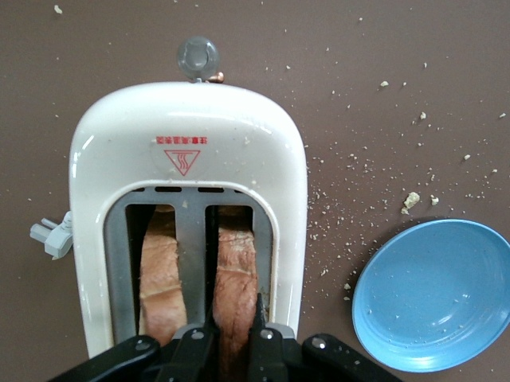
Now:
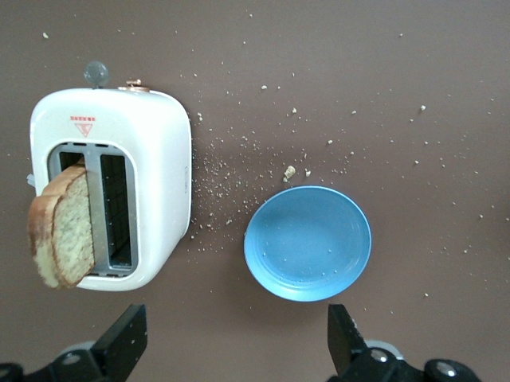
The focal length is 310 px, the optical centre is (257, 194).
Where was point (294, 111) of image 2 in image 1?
[423, 116]
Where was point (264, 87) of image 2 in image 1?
[384, 83]
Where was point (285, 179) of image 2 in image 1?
[404, 210]
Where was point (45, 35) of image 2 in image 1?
[57, 9]
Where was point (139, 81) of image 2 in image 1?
[221, 75]
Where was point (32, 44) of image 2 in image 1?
[36, 24]
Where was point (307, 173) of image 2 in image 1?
[434, 200]
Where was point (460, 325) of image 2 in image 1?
out of view
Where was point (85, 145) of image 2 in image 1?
[179, 190]
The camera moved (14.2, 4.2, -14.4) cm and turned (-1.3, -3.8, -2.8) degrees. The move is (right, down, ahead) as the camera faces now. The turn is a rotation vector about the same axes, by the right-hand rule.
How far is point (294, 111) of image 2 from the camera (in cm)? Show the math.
In image 1: (423, 116)
Lens distortion: small
With the camera's turn undone = (423, 116) rotated by (1.3, 3.8, 2.8) degrees = (456, 114)
Shift in x = 456 - 294 = 162 px
Pixels from centre = 456 - 257 = 199 px
Depth = (focal length * move right - pixels from centre * move ahead) / shift = (310 * 14.2 - 199 * (-14.4)) / 162 = (4402 - (-2865.6)) / 162 = 7267.6 / 162 = 44.9 cm
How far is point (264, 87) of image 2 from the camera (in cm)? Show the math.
In image 1: (384, 83)
Lens distortion: small
With the camera's turn undone = (384, 83) rotated by (1.3, 3.8, 2.8) degrees = (416, 79)
Shift in x = 416 - 264 = 152 px
Pixels from centre = 416 - 257 = 159 px
Depth = (focal length * move right - pixels from centre * move ahead) / shift = (310 * 14.2 - 159 * (-14.4)) / 152 = (4402 - (-2289.6)) / 152 = 6691.6 / 152 = 44.0 cm
